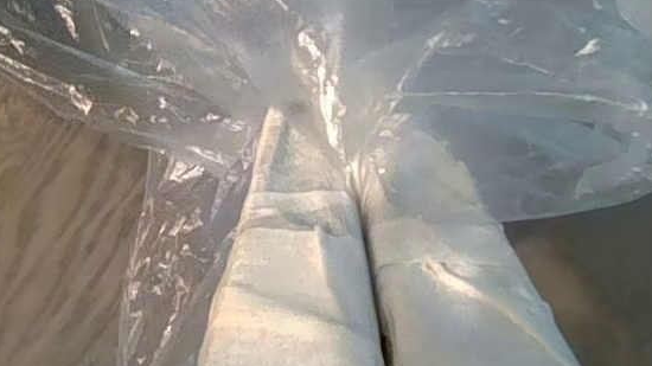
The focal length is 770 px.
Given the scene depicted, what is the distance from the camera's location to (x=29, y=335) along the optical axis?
0.672m

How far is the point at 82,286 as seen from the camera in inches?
26.08

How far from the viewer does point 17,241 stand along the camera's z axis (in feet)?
2.131

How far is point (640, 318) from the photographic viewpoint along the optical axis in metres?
0.709

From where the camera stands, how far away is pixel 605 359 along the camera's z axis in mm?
715

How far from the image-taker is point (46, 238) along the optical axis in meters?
0.650

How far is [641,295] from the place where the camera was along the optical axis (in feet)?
2.309

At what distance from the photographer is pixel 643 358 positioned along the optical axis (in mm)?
718
